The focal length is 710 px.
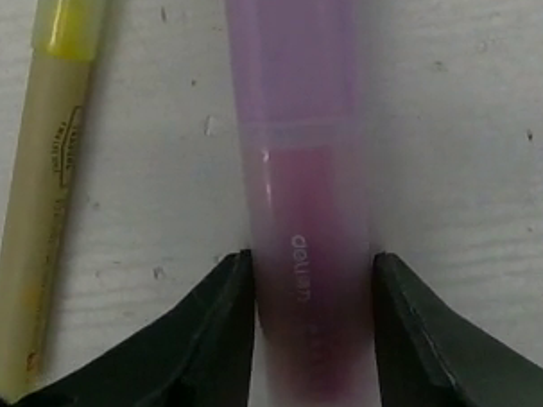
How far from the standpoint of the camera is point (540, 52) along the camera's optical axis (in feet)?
0.451

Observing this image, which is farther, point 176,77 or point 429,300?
point 176,77

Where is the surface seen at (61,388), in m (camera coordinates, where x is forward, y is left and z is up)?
(0.083, 0.024, -0.021)

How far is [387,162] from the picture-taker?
5.73 inches

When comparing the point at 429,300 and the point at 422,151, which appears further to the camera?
the point at 422,151

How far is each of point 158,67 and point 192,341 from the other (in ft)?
0.219

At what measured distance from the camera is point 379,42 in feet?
0.458

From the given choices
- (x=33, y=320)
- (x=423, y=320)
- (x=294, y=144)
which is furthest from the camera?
(x=33, y=320)

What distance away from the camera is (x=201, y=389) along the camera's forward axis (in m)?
0.084

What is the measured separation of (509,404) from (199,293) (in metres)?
0.059

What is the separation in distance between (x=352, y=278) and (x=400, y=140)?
0.030m

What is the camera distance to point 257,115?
13.0 centimetres

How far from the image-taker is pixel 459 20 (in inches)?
5.40

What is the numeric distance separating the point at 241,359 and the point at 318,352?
24mm

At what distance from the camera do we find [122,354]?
0.094 m

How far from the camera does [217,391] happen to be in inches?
3.80

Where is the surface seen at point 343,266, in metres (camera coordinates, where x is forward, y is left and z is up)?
(0.138, -0.014, -0.012)

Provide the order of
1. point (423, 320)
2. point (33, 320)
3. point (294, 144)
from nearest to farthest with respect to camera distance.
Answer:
point (423, 320), point (294, 144), point (33, 320)

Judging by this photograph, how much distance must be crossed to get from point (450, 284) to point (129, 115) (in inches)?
3.02

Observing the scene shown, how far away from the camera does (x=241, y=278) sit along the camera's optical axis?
13.0cm

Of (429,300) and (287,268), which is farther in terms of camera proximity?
(287,268)

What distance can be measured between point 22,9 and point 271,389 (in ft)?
0.306

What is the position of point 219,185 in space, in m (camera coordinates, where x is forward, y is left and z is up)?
(0.150, 0.011, 0.004)
